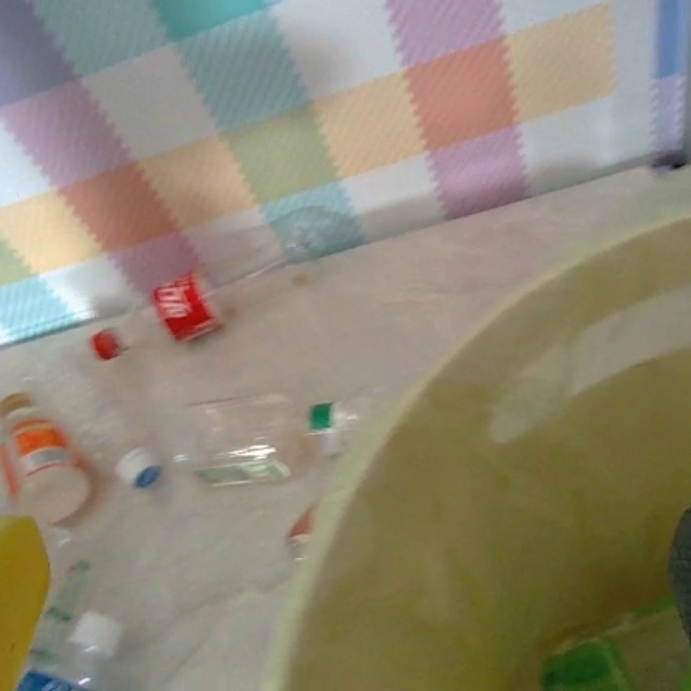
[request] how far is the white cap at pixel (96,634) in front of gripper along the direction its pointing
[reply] 8.3 inches
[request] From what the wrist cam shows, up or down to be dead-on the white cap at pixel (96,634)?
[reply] down
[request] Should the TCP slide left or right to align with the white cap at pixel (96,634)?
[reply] left
